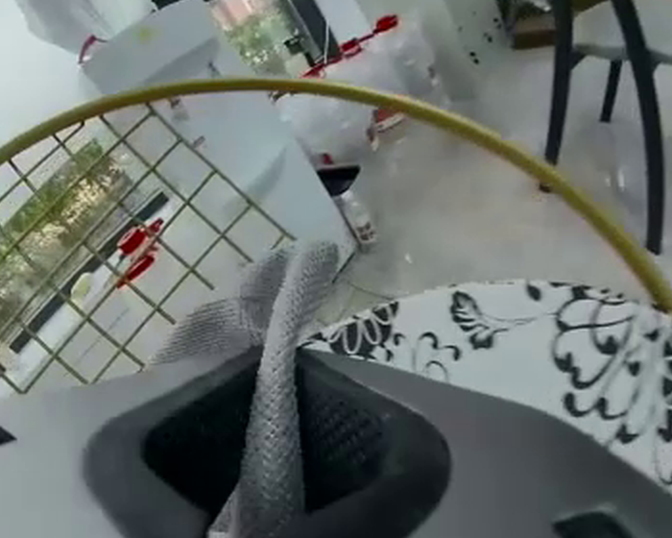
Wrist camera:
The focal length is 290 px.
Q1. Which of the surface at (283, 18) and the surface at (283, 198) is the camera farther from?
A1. the surface at (283, 18)

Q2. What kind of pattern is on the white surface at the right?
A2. It has a black floral pattern with curling petals and leaves.

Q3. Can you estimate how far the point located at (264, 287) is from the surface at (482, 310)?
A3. 13.6 cm

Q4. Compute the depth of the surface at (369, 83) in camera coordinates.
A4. 95.1 cm

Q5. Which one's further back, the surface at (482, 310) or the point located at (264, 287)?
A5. the surface at (482, 310)

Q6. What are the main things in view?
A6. Yellow wire grid with a curved rim, grey mesh-like material, dark gripper part, floral-patterned surface, black chair legs, clear containers with red parts

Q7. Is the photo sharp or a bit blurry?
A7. A bit blurry, especially the background

